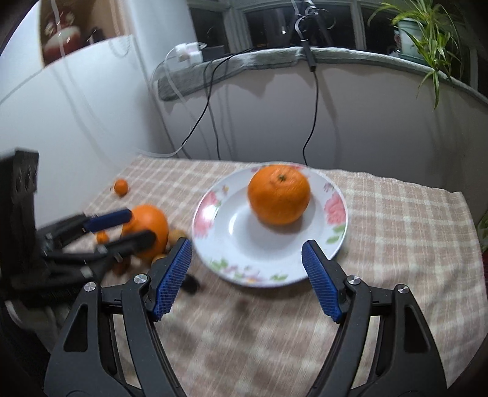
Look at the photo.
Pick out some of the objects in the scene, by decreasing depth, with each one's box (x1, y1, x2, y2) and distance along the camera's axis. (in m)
white power adapter: [175, 42, 203, 66], 0.378 m
orange fruit: [113, 179, 129, 197], 0.347 m
white floral plate: [192, 163, 348, 287], 0.221 m
brown round fruit: [168, 229, 188, 248], 0.221 m
orange fruit: [247, 165, 311, 226], 0.191 m

